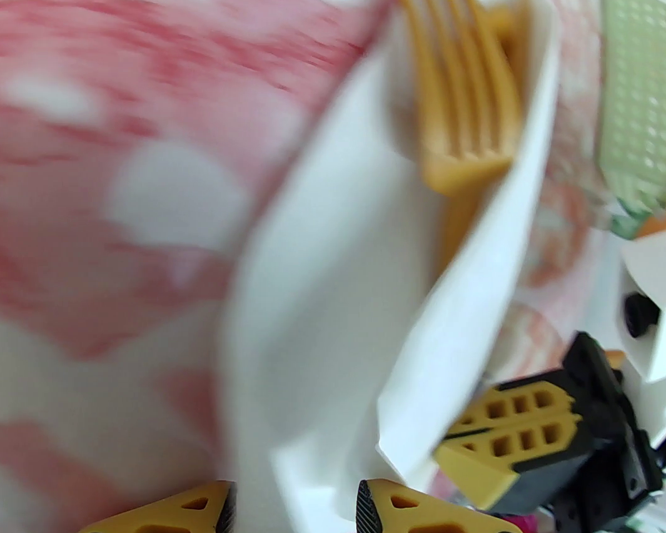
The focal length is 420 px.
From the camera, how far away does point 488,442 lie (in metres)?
0.156

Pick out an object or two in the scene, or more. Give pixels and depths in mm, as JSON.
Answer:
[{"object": "folded-over paper napkin", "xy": [333, 316], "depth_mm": 93}, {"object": "fork", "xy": [465, 111], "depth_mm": 85}]

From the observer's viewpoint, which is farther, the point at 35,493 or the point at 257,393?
the point at 257,393

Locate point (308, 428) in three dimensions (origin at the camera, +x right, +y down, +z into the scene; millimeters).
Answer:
(-6, 40, 98)

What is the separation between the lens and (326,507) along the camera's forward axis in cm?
11.8

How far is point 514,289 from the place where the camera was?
208 mm

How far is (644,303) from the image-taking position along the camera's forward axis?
0.397 feet

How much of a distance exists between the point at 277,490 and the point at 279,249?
0.183ft

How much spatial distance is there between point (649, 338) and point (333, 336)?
0.405 ft

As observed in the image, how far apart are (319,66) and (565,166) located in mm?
218

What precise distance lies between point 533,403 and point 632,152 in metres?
0.266

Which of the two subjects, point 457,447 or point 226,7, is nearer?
point 226,7

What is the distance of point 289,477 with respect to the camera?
0.099 meters

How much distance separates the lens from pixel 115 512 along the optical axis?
0.068 m

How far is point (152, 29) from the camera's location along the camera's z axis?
50mm

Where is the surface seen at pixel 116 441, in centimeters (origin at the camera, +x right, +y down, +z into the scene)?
(-4.0, 3.2, 6.6)

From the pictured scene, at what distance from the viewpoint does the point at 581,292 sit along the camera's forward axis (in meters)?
0.473

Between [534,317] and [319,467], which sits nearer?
[319,467]
